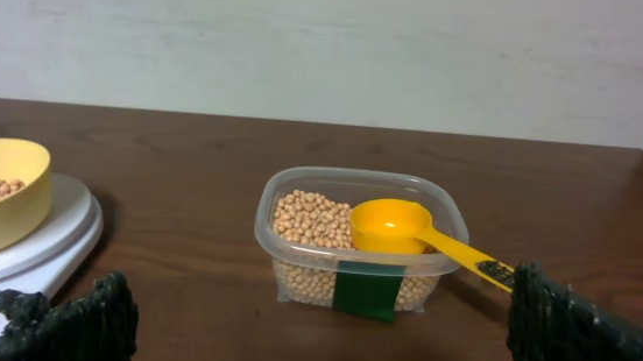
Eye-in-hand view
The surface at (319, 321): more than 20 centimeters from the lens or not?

yes

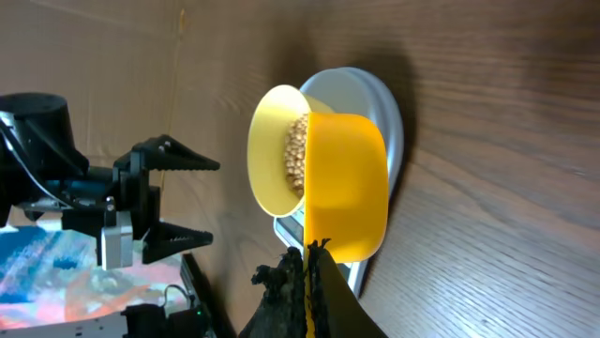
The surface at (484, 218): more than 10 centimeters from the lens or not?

yes

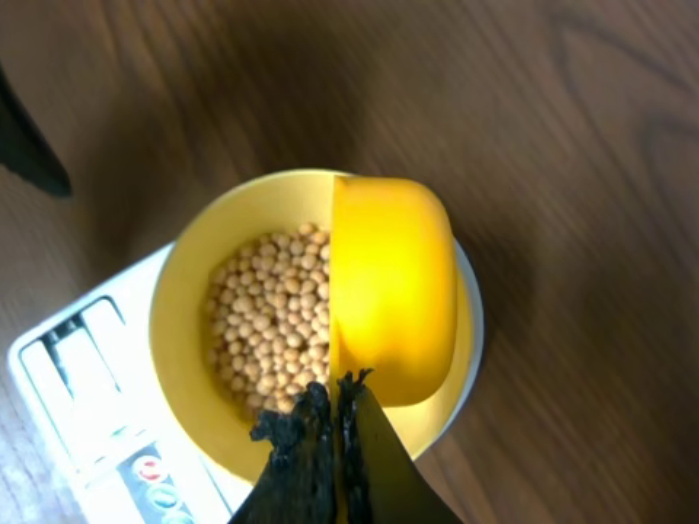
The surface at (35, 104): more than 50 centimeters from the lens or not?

no

